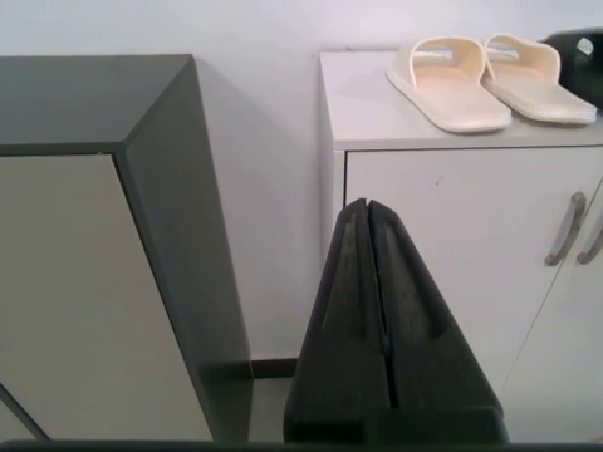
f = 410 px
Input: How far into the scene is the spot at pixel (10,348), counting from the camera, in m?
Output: About 0.408 m
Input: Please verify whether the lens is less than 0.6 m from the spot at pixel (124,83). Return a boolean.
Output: True
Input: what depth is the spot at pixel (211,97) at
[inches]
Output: About 19.7 in
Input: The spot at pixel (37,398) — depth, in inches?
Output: About 18.5 in
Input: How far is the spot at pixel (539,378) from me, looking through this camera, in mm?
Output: About 496 mm
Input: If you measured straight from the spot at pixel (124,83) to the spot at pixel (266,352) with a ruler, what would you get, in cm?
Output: About 59.1 cm
